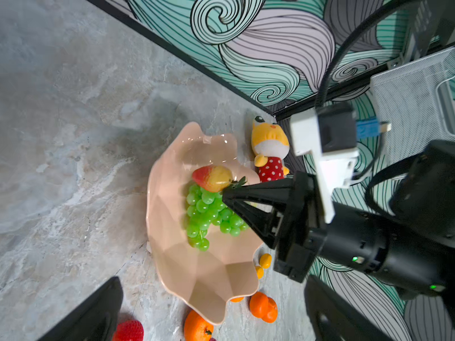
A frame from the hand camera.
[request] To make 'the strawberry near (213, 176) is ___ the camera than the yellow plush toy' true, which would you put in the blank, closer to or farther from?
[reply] Closer to.
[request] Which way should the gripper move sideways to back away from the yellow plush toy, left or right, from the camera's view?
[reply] Left.
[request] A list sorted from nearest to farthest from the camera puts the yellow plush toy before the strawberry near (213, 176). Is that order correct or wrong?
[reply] Wrong.
